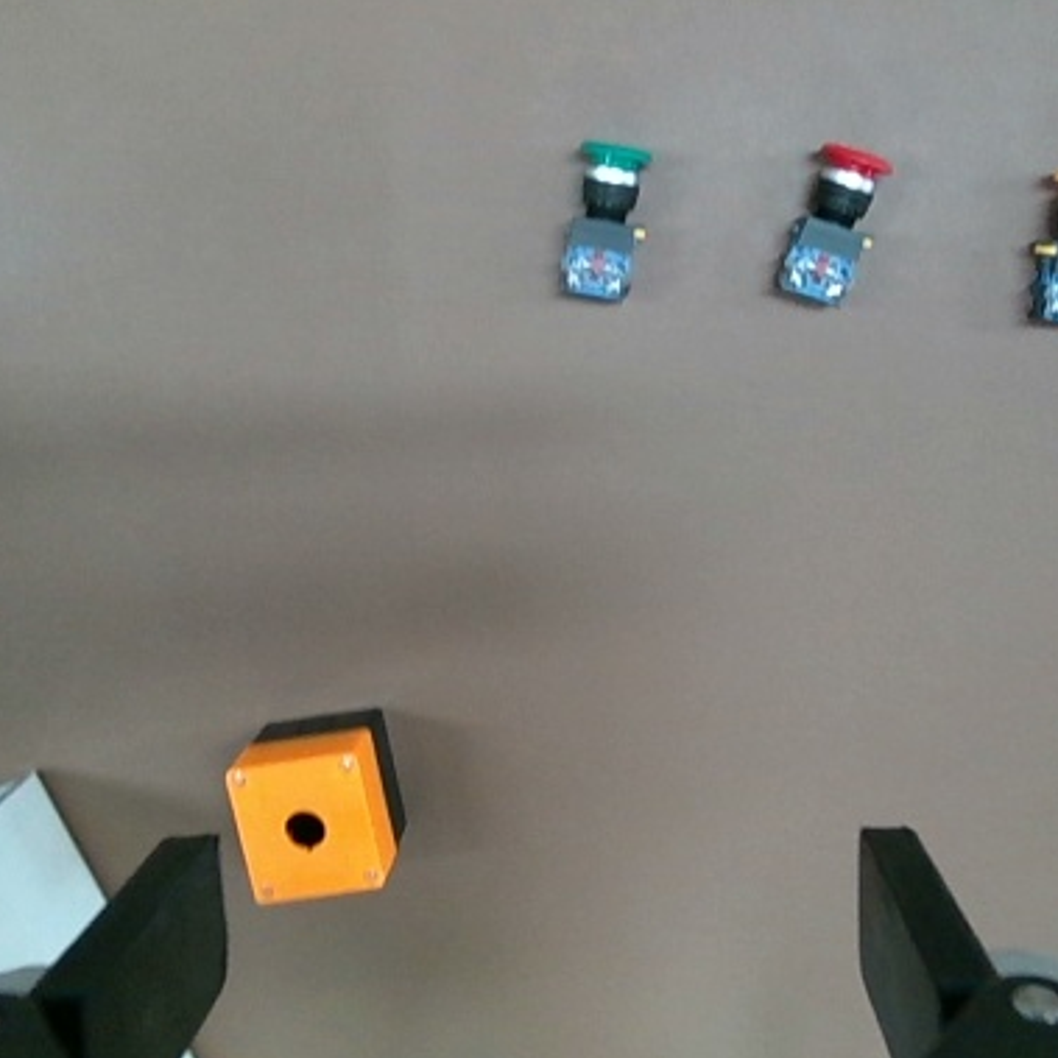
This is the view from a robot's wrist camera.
| gripper opening for the orange box located at (311, 808) (meters) | 0.083 |
